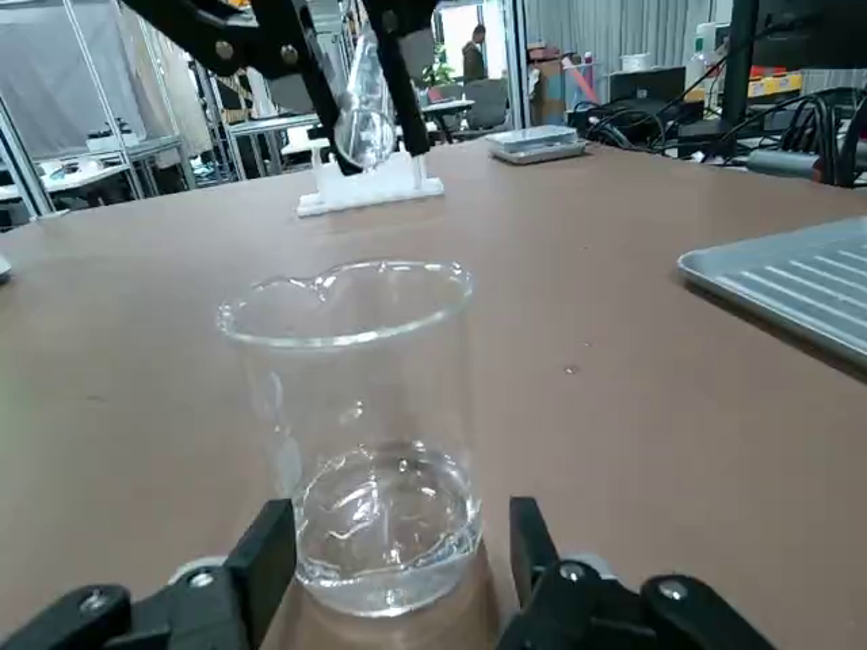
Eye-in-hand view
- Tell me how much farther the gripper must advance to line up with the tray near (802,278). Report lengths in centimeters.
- 20.0 cm
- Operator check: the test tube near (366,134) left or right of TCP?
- left
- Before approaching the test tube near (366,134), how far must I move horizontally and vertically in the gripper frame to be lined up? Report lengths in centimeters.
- left: 2.6 cm; up: 13.7 cm
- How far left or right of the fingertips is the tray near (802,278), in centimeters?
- right: 25.2 cm
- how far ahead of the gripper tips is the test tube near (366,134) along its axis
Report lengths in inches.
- 4.7 in
